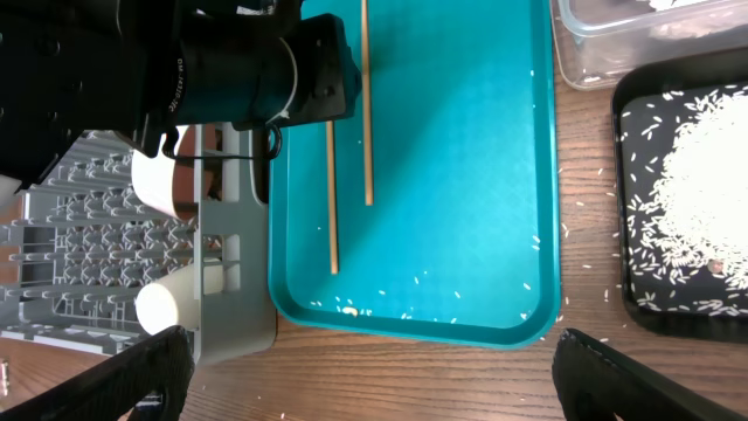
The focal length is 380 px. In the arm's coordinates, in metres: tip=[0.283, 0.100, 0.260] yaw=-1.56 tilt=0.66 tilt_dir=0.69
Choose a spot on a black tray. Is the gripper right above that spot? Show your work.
Black tray: pixel (686, 74)
Where the gripper would land: (503, 268)
Offset right in the image ≈ 0.130 m
Offset up in the image ≈ 0.144 m
Image right, in the arm's axes = (cos(yaw), sin(yaw)) = (cos(-1.56), sin(-1.56)) = (0.011, -1.000)
Image up, in the arm's axes = (-sin(yaw), cos(yaw)) = (1.000, 0.011)
Move = offset right * image right + offset up * image up = 0.130 * (0.011, -1.000) + 0.144 * (1.000, 0.011) = (0.145, -0.128) m
Goal = tip + move = (0.283, 0.100) + (0.145, -0.128) = (0.428, -0.028) m
Length of the move = sqrt(0.145^2 + (-0.128)^2) = 0.193 m
Lined up (within 0.02 m)? 0.193 >= 0.02, so no
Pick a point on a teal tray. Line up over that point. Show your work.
Teal tray: pixel (437, 244)
Where the gripper would land: (503, 268)
Offset right in the image ≈ -0.061 m
Offset up in the image ≈ 0.020 m
Image right, in the arm's axes = (cos(yaw), sin(yaw)) = (cos(-1.56), sin(-1.56)) = (0.011, -1.000)
Image up, in the arm's axes = (-sin(yaw), cos(yaw)) = (1.000, 0.011)
Move = offset right * image right + offset up * image up = -0.061 * (0.011, -1.000) + 0.020 * (1.000, 0.011) = (0.019, 0.061) m
Goal = tip + move = (0.283, 0.100) + (0.019, 0.061) = (0.302, 0.161) m
Length of the move = sqrt(0.019^2 + 0.061^2) = 0.064 m
Lined up before the move (within 0.02 m)? 0.064 >= 0.02, so no
